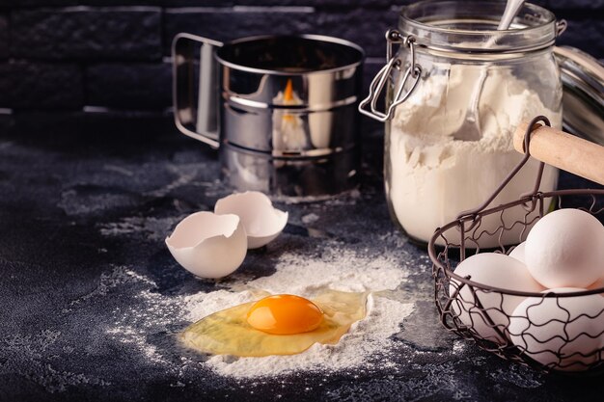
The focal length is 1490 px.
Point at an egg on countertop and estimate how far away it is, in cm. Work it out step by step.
Pixel: (277, 324)
Endpoints: (182, 339), (364, 308)
Size in the image = sqrt((364 - 182)**2 + (339 - 308)**2) = 185 px
True size ~ 9.8 cm
Distance = focal length * true size / size in the image = 1490 * 9.8 / 185 = 78.9 cm
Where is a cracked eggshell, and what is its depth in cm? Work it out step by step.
Pixel: (208, 244)
Endpoints: (166, 243), (246, 245)
Size in the image = sqrt((246 - 166)**2 + (245 - 243)**2) = 80 px
True size ~ 4.5 cm
Distance = focal length * true size / size in the image = 1490 * 4.5 / 80 = 83.8 cm
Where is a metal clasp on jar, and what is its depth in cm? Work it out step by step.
Pixel: (386, 76)
Endpoints: (376, 120), (409, 35)
Size in the image = sqrt((409 - 376)**2 + (120 - 35)**2) = 91 px
True size ~ 5.2 cm
Distance = focal length * true size / size in the image = 1490 * 5.2 / 91 = 85.1 cm
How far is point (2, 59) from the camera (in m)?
1.137
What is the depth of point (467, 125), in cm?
85.0
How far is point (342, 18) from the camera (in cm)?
110.4
